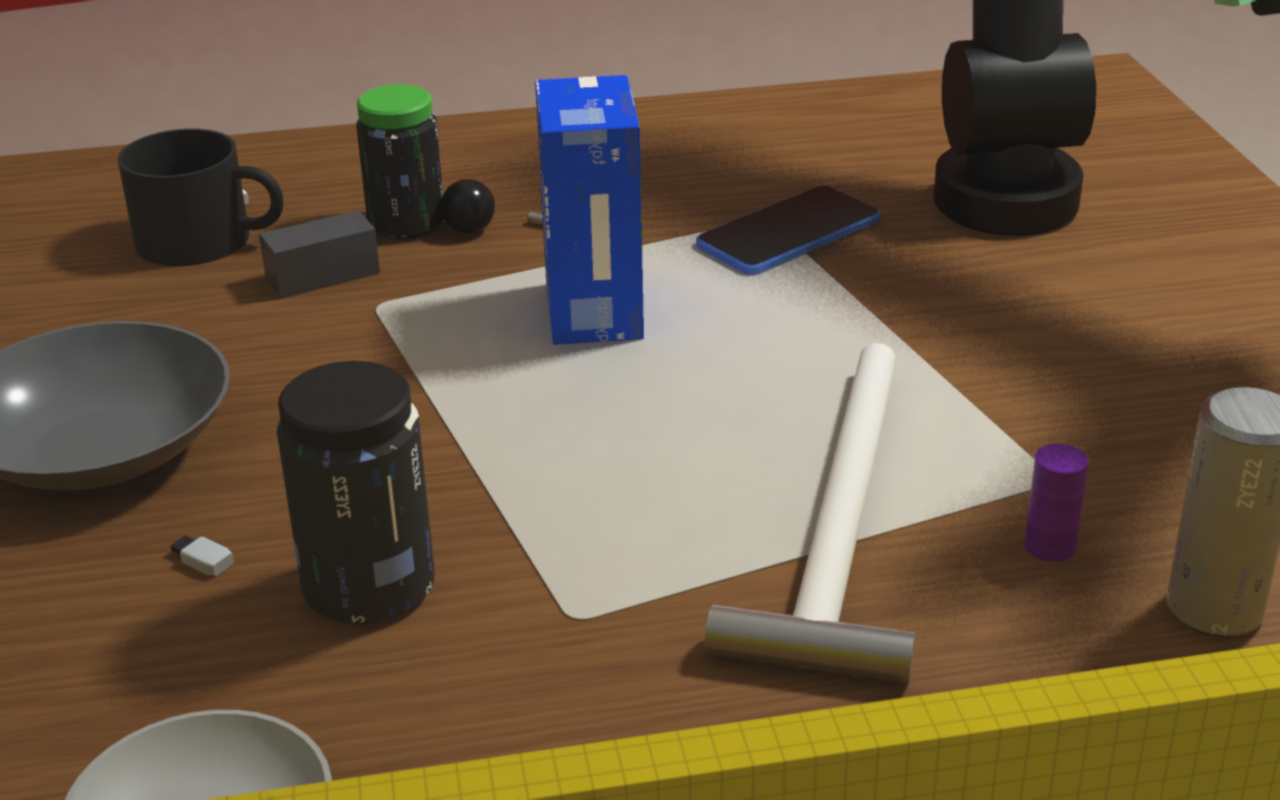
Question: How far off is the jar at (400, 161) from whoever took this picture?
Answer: 134.4 cm

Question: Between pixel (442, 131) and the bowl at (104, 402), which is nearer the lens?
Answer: the bowl at (104, 402)

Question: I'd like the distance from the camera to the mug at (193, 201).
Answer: 133.0 cm

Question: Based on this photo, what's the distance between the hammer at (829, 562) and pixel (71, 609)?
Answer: 43.3 cm

